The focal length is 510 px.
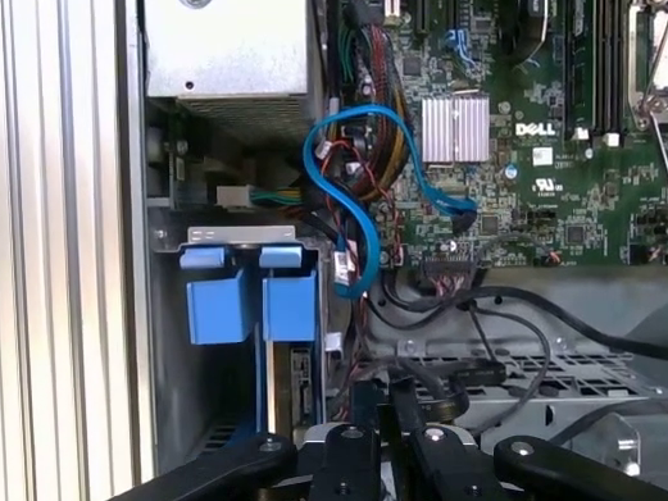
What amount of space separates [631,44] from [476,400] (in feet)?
0.842

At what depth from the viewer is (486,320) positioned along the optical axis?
1.172ft

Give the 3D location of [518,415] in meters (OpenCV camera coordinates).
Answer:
(0.098, 0.088, 0.269)

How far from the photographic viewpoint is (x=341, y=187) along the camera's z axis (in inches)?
10.90

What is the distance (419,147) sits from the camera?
336 mm

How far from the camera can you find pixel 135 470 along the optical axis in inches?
14.66

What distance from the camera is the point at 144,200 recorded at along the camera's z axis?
19.9 centimetres

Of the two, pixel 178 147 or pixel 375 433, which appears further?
pixel 178 147

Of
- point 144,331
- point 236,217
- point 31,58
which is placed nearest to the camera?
point 144,331

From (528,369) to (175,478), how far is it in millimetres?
278

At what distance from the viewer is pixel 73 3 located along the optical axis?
35.7 cm

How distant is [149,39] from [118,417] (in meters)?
0.283

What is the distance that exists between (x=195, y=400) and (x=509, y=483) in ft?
0.676

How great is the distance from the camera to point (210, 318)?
209mm

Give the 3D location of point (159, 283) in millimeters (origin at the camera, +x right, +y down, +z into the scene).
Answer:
(-73, 14, 212)

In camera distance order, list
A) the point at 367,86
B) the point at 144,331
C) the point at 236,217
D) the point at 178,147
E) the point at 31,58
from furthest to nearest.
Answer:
the point at 31,58, the point at 367,86, the point at 236,217, the point at 178,147, the point at 144,331

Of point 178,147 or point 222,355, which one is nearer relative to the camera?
point 178,147

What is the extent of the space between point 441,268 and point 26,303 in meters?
0.297

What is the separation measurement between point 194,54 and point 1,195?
0.254 metres

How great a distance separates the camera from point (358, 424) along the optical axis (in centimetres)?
11.2

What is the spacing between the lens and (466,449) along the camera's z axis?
101 mm

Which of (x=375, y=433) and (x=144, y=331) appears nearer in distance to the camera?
(x=375, y=433)

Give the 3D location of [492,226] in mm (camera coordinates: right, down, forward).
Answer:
(107, -16, 341)
